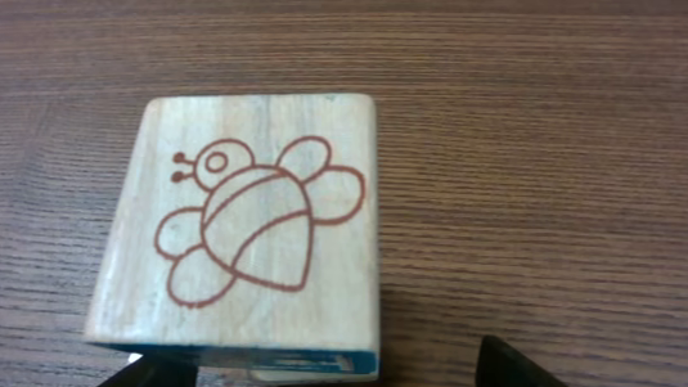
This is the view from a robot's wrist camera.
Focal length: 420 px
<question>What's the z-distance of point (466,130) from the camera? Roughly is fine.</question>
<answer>16 centimeters</answer>
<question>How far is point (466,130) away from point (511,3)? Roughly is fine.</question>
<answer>7 centimeters</answer>
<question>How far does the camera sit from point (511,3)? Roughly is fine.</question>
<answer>19 centimeters</answer>
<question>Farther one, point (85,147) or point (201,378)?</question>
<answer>point (85,147)</answer>
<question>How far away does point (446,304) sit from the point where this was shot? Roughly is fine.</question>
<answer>13 centimeters</answer>
